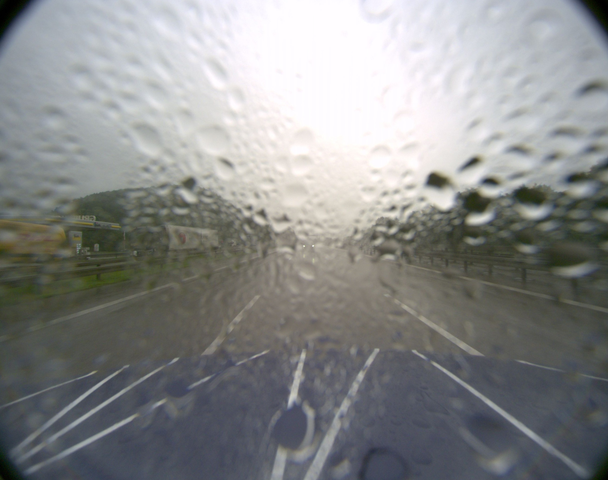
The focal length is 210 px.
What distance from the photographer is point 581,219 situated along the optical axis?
2355 cm

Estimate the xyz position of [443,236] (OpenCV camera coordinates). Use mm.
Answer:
(30493, -1323, 47117)

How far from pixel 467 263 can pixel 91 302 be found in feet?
45.6

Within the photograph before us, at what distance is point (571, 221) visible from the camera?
24.9 metres

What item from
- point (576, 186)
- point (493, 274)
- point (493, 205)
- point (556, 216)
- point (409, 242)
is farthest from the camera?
point (409, 242)

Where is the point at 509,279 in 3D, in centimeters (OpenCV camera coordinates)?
(767, 138, 801)

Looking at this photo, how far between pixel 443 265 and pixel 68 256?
2417 centimetres

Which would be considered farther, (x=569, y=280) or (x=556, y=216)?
(x=556, y=216)

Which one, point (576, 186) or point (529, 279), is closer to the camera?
point (529, 279)

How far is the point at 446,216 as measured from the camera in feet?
151

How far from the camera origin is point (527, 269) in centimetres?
678

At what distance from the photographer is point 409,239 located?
207 feet

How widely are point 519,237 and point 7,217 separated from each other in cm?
6714

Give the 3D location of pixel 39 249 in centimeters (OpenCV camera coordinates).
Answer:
(-1588, 45, 1277)

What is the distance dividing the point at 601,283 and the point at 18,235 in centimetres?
2409

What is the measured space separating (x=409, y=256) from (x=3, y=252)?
23254 mm

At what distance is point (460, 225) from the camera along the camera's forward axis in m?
41.0

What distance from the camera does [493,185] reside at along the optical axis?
122ft

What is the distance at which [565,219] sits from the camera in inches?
1018

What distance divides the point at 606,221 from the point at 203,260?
39335 millimetres

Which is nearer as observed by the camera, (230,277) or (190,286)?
(190,286)

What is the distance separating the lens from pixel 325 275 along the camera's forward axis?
1031 cm

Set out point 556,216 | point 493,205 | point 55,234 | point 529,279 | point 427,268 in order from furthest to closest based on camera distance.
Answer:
point 493,205 > point 556,216 > point 55,234 > point 427,268 > point 529,279
